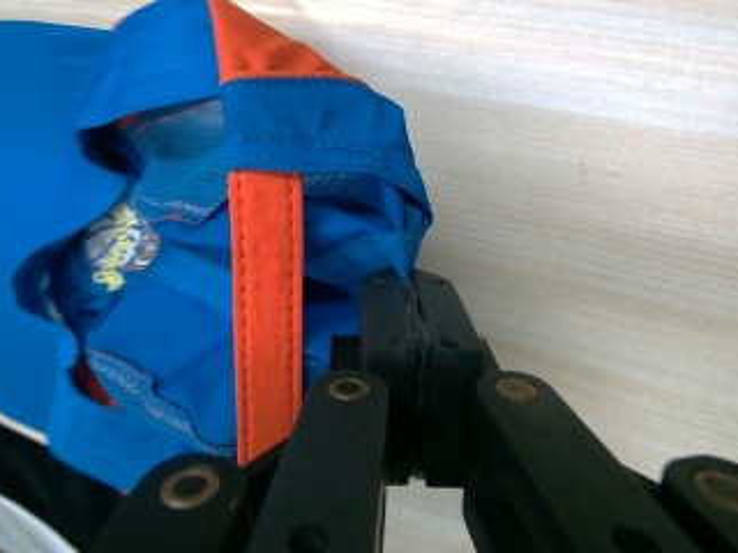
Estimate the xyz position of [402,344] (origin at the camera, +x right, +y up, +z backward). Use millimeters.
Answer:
(5, -11, -83)

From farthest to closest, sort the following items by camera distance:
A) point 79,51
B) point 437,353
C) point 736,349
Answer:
point 79,51, point 736,349, point 437,353

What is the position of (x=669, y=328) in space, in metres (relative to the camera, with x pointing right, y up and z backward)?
(0.096, -0.017, -0.162)

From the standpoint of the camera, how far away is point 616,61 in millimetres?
167

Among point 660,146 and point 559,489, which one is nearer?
point 559,489

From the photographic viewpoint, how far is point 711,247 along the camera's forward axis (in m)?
0.159

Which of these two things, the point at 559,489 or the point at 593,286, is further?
the point at 593,286

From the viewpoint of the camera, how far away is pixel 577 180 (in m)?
0.170

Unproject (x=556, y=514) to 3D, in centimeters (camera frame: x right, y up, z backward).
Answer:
(1.9, -2.4, -5.0)

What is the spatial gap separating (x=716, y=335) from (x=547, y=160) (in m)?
0.076

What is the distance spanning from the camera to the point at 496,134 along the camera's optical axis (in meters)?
0.178

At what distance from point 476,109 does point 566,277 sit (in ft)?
0.220

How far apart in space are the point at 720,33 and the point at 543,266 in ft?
0.293

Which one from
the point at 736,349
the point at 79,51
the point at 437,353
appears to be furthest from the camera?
the point at 79,51

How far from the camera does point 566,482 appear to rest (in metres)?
0.055

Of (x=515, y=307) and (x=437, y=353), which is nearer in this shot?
(x=437, y=353)

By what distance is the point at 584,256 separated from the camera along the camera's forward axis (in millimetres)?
169

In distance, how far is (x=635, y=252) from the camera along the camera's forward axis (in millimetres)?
165

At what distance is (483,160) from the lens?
17.9 centimetres

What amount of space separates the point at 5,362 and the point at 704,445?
0.965ft

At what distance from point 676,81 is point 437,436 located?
148 millimetres

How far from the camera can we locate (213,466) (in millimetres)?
60

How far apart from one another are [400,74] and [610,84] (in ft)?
0.237
